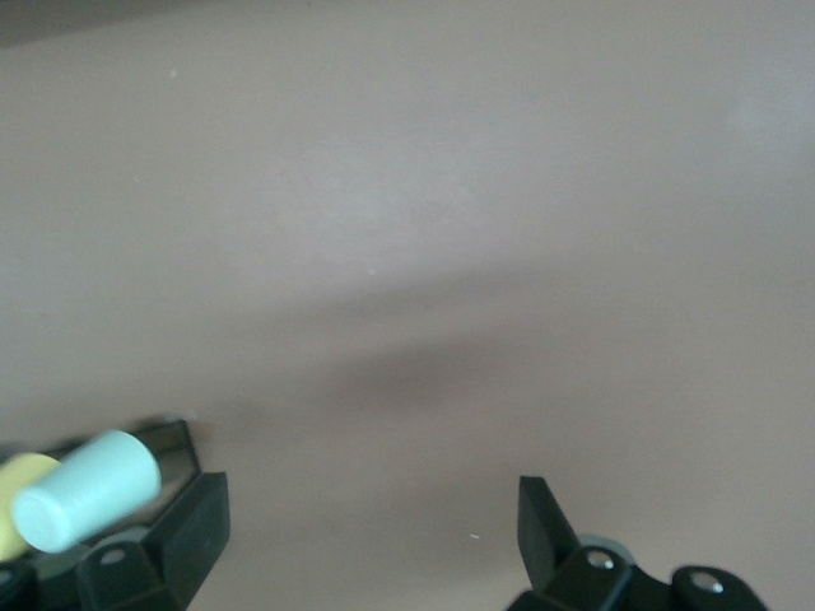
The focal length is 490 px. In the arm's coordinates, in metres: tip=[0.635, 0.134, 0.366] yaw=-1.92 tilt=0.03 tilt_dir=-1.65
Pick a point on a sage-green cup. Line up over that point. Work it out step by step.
Sage-green cup: at (88, 490)
Where the gripper would land: (388, 325)
Error right in the picture ~ -0.242 m
Error up in the picture ~ -0.109 m
Picture right, in the arm's axes = (cos(yaw), sin(yaw)) = (cos(-1.92), sin(-1.92)) = (-0.342, -0.940)
Picture up, in the arm's axes = (-sin(yaw), cos(yaw)) = (0.940, -0.342)
Move = error right * picture right + error up * picture up = -0.242 * (-0.342, -0.940) + (-0.109) * (0.940, -0.342) = (-0.020, 0.265) m
Goal = tip + move = (0.635, 0.134) + (-0.020, 0.265) = (0.615, 0.399) m
Length of the move = sqrt((-0.020)**2 + 0.265**2) = 0.266 m
Lined up already (within 0.02 m)? 0.266 >= 0.02, so no
